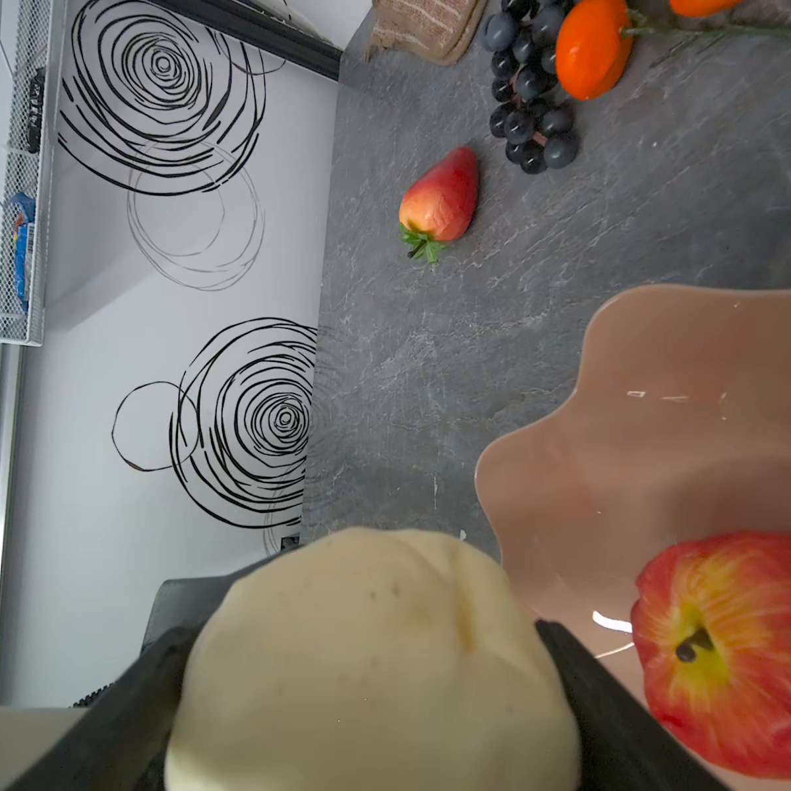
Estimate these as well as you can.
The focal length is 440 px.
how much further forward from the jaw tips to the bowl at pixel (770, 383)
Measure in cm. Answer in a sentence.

For the fingertips to be even with the bowl at pixel (770, 383), the arm must advance 7.0 cm.

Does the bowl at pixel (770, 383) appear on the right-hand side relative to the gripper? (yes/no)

yes

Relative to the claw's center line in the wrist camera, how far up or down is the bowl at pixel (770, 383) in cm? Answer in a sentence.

Relative to where the jaws point in the wrist view, the bowl at pixel (770, 383) is 2.3 cm up.

